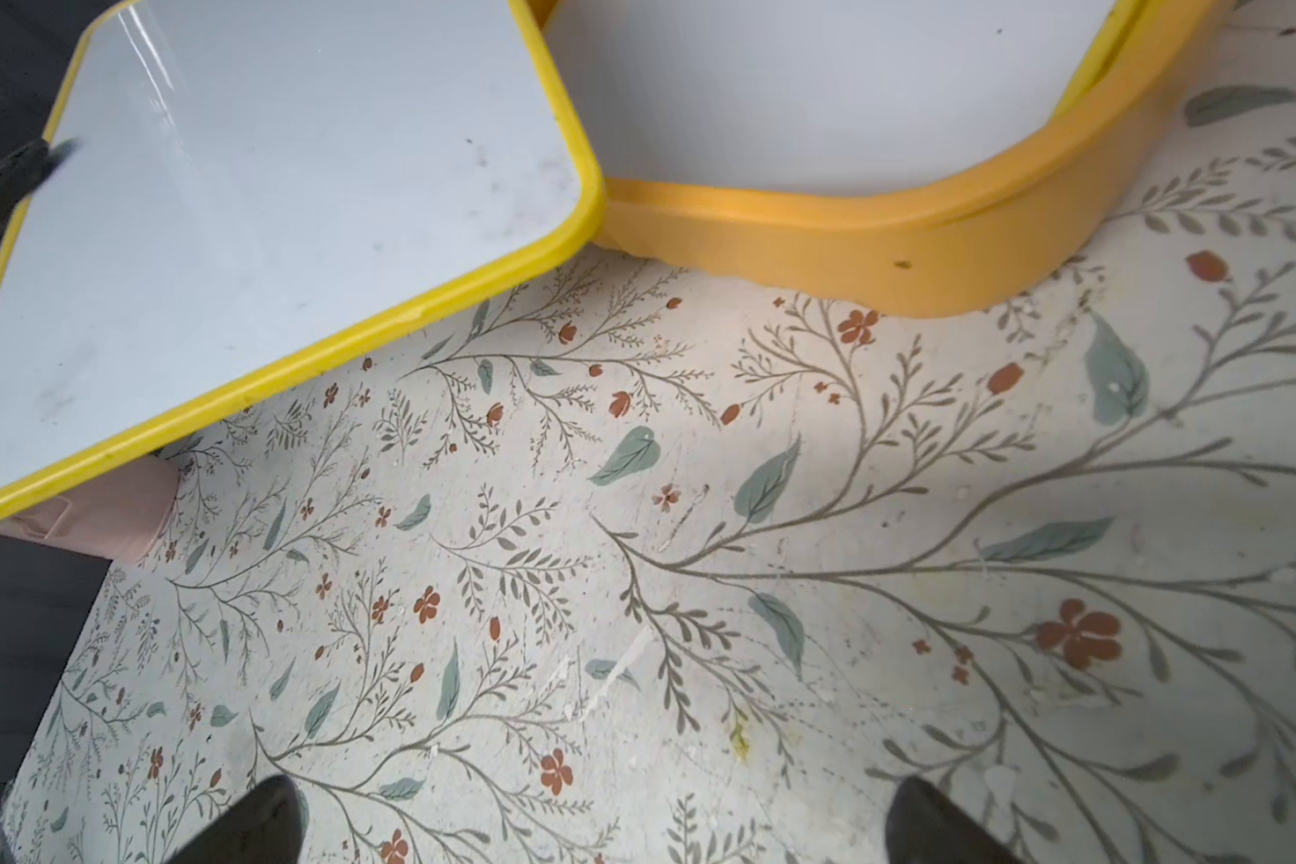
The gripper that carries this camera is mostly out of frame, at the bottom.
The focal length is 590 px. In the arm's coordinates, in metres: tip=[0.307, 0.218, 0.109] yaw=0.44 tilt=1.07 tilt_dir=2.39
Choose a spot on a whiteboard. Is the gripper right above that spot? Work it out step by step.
Whiteboard: pixel (312, 127)
Spot straight below the gripper: (795, 814)
Gap right in the picture ≈ -0.084 m
Gap up in the picture ≈ 0.180 m
Picture right, in the arm's axes = (cos(yaw), sin(yaw)) = (cos(0.44), sin(0.44)) = (0.905, 0.426)
Picture up, in the arm's axes = (-sin(yaw), cos(yaw)) = (-0.426, 0.905)
Move = gap right × picture right + gap up × picture up = -0.084 × (0.905, 0.426) + 0.180 × (-0.426, 0.905) = (-0.153, 0.127) m
Target = tip + move = (0.307, 0.218) + (-0.153, 0.127) = (0.154, 0.345) m
Distance to move = √((-0.153)² + 0.127²) = 0.199 m
Lined up (within 0.02 m)? 0.199 ≥ 0.02, so no
